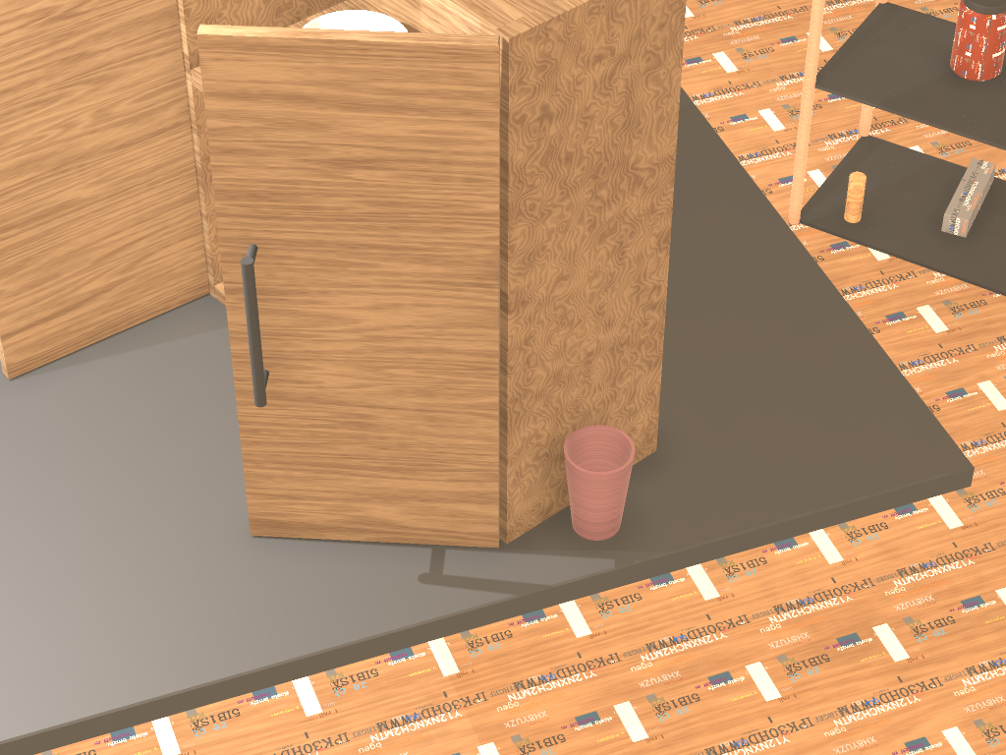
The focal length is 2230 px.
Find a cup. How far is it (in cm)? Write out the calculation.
Pixel: (597, 479)
Endpoints: (599, 425), (599, 540)
Span in the image = 540 - 425 = 115 px
Actual span ~ 11.2 cm
Distance from the camera = focal length * actual span / span in the image = 2230 * 11.2 / 115 = 217.2 cm
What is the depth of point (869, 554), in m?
3.240
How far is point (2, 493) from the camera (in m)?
2.189
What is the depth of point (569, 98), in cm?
184.5
